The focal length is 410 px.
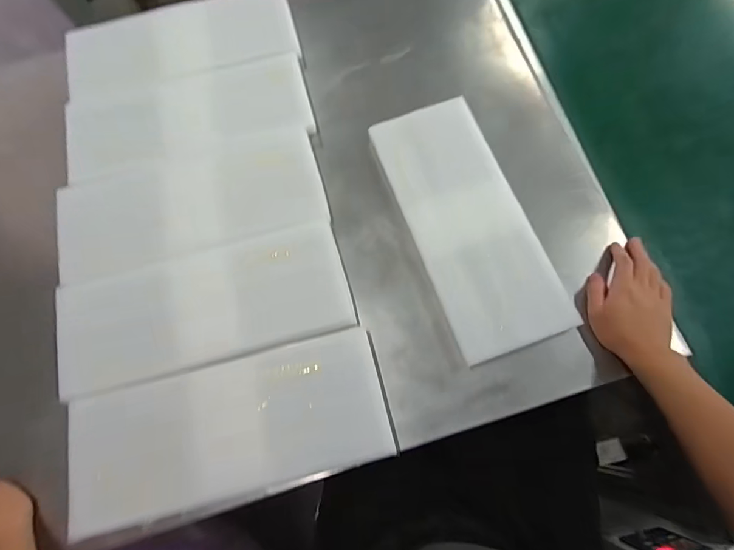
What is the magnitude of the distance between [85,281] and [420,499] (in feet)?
1.779

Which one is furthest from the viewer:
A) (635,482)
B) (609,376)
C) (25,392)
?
(635,482)

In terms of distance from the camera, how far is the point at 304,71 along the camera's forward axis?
71.2cm

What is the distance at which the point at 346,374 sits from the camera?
1.745 feet

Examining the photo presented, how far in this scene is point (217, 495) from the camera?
49.7cm

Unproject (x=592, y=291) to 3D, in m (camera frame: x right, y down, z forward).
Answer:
(0.299, 0.022, 0.545)

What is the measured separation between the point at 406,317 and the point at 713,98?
645 millimetres

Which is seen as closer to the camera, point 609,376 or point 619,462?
point 609,376

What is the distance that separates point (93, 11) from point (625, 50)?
2.214m

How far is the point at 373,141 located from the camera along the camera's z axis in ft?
2.106

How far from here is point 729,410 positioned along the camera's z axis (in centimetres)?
41.0

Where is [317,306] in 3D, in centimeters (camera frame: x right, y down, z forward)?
(-6.7, 4.3, 56.5)

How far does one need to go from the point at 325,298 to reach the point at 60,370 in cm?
34.7

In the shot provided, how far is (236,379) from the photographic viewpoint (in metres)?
0.542

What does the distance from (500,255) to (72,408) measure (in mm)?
585

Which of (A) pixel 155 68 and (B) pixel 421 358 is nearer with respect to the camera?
(B) pixel 421 358

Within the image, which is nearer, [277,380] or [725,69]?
[277,380]

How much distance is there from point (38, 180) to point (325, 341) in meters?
0.574

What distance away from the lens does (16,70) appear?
101.8cm

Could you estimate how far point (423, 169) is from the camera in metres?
0.615

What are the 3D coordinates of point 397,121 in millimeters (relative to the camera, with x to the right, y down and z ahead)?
(48, -240, 644)

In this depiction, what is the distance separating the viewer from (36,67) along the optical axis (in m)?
1.049

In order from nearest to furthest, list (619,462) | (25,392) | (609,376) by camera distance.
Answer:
(609,376) < (25,392) < (619,462)
